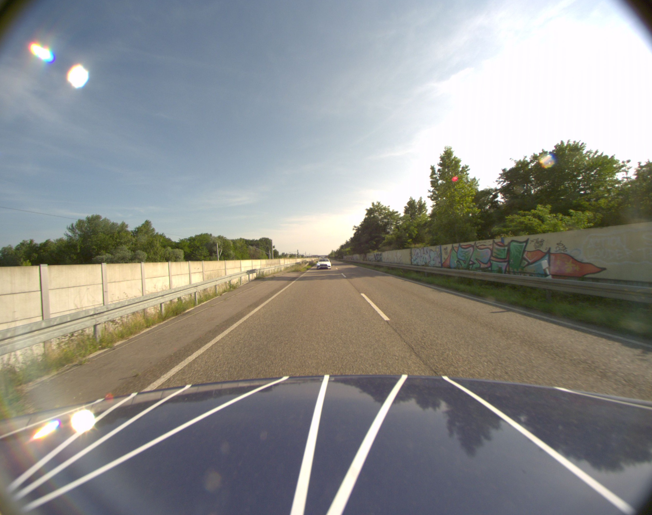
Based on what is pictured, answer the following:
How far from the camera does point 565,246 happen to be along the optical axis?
804 cm

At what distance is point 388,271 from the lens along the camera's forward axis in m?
20.6

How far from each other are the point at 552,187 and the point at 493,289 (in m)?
26.9

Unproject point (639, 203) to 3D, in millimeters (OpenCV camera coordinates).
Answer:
(27123, -4686, 19761)

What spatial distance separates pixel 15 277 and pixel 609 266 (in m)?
20.0

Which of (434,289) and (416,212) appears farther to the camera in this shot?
(416,212)

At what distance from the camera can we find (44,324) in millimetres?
9257

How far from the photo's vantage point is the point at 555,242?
8426 millimetres

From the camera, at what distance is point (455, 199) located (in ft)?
69.4

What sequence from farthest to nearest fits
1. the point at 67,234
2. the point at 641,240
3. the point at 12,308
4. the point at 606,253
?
the point at 67,234 → the point at 12,308 → the point at 606,253 → the point at 641,240

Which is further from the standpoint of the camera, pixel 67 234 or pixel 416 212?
pixel 67 234

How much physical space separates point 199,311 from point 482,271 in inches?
534

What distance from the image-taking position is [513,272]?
409 inches

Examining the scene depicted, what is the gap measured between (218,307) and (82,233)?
84383 mm

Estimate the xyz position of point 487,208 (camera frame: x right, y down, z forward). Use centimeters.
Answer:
(2005, -598, 2842)

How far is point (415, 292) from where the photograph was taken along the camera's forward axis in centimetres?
997

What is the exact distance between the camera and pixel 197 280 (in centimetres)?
2048

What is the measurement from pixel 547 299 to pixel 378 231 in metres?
40.9

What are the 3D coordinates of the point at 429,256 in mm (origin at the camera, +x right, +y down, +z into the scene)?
(8540, -80, 18796)

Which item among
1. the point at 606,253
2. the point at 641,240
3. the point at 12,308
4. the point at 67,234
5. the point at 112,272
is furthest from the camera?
the point at 67,234

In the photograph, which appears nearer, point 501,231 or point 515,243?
point 515,243

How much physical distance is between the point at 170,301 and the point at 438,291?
390 inches

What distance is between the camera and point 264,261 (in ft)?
144
